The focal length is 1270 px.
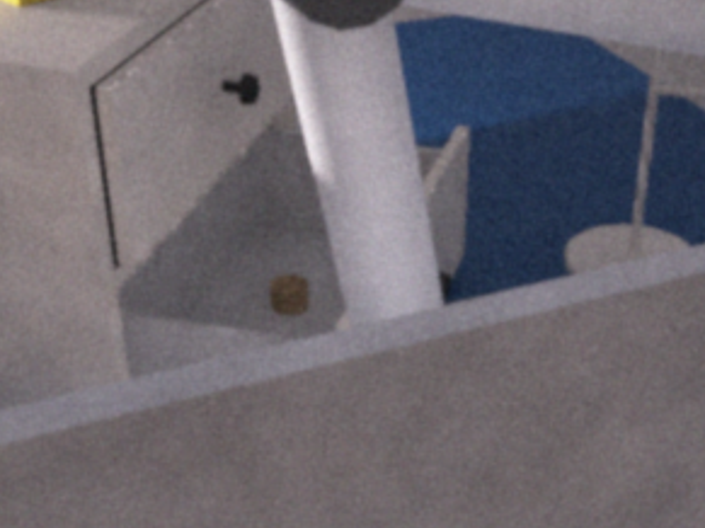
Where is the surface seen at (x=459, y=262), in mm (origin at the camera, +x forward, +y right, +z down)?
(1320, 111, -1)

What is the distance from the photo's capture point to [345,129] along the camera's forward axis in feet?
2.500

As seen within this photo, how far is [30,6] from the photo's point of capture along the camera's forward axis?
1.005 meters

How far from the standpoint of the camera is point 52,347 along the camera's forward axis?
1.017 metres

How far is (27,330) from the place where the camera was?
3.333 feet

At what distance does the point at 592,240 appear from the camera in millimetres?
1372

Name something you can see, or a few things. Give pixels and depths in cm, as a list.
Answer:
- cylinder [289,294]: 122.0 cm

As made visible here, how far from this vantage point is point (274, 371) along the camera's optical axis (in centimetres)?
46.9

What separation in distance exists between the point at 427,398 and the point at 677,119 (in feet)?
4.211

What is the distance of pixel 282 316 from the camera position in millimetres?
1232

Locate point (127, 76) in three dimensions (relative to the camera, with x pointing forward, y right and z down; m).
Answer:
(0.939, -0.159, -0.133)

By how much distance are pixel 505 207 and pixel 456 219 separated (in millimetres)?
213

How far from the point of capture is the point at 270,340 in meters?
0.985
